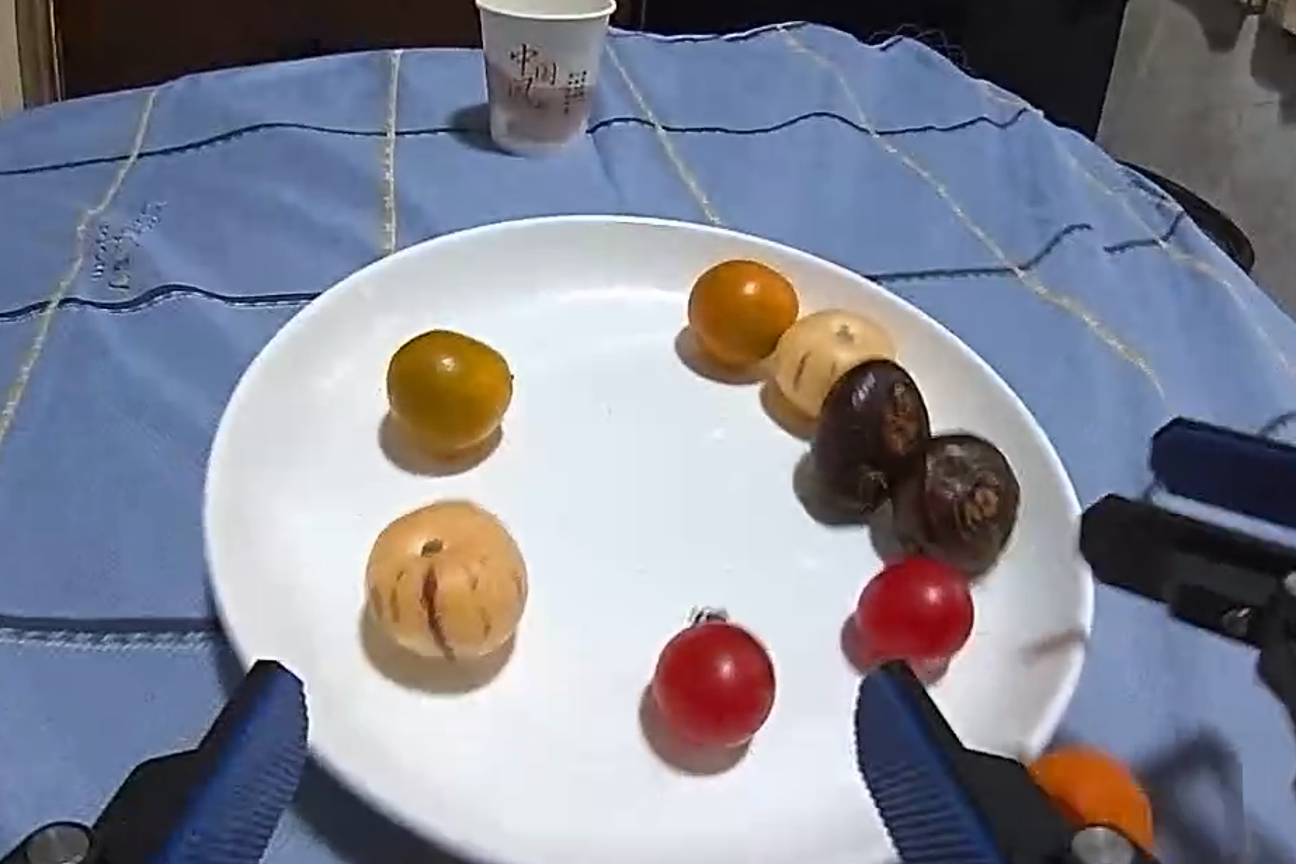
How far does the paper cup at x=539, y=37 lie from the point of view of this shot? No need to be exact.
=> 0.40 m
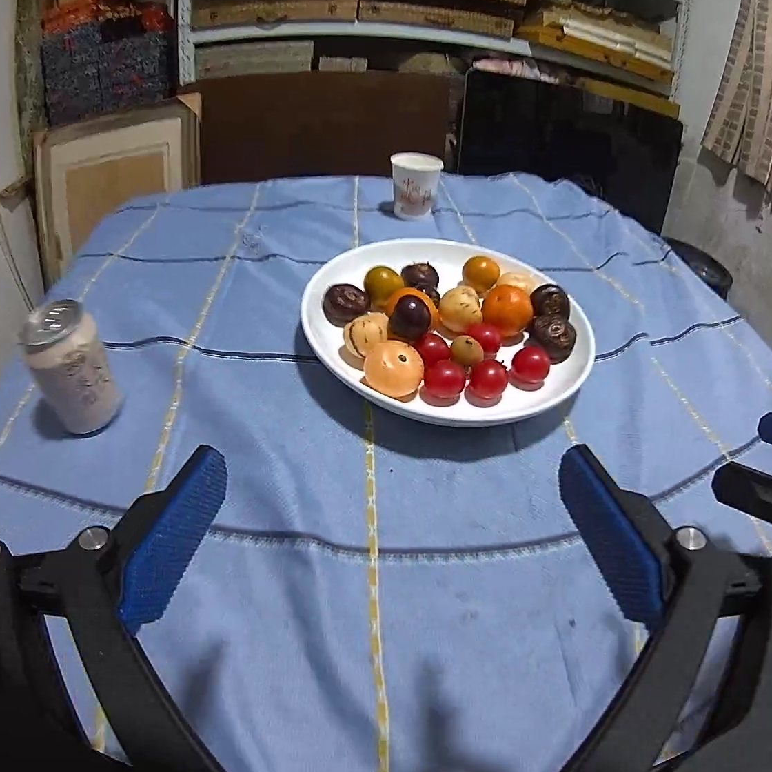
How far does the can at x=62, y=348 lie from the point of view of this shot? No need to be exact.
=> 0.22 m
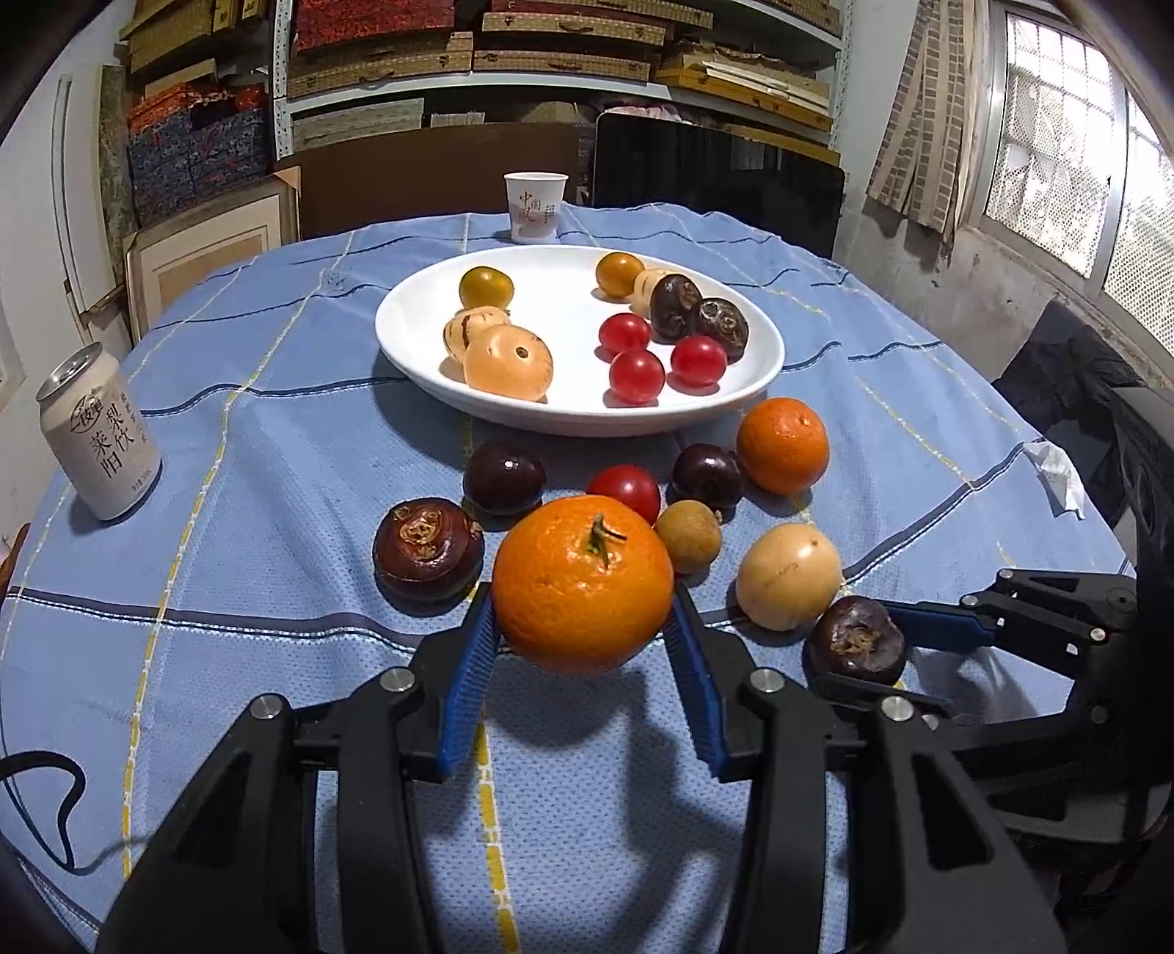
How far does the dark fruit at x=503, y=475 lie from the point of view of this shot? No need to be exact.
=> 0.18 m
